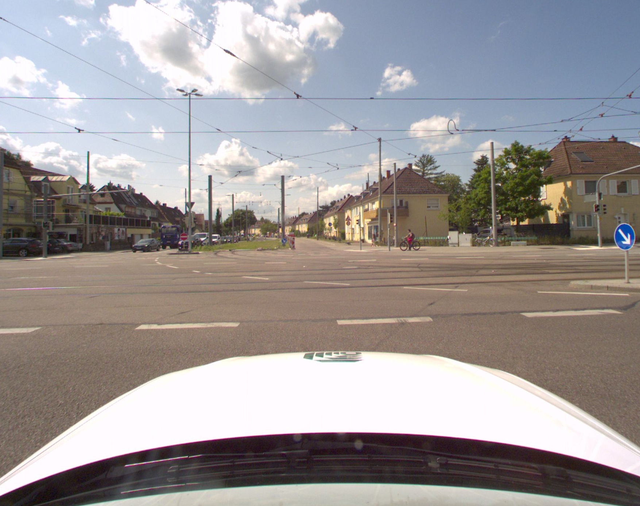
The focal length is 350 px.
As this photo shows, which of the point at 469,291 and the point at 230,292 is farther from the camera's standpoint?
the point at 230,292

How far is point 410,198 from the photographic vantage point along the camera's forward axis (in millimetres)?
44738

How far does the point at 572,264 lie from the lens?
44.0ft

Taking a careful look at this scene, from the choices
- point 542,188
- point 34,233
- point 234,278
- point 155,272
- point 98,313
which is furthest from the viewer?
point 34,233

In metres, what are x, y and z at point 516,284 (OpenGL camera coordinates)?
(4.95, -0.75, -8.93)

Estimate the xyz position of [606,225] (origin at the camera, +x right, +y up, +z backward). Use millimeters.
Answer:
(25030, 2355, -30300)

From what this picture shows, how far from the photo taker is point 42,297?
8.97m

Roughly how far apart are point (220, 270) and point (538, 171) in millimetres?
26924

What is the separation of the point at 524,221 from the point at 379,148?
16.7 m

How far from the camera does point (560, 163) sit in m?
32.2

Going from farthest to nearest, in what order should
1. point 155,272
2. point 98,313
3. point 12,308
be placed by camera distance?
point 155,272, point 12,308, point 98,313

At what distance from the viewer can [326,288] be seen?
9152 millimetres

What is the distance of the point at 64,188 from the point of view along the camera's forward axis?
44.1 metres

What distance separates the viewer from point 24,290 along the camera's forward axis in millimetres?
10292

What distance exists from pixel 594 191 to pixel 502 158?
26.8 ft

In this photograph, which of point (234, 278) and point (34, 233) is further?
point (34, 233)

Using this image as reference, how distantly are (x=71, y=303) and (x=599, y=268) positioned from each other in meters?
15.4

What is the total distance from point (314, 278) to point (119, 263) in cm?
1343

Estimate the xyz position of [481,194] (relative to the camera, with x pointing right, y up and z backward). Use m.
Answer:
(14.82, 5.29, -31.67)

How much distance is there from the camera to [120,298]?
8.55 metres

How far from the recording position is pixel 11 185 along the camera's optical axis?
36796mm

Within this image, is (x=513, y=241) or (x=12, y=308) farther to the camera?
(x=513, y=241)

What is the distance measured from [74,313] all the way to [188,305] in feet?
6.36
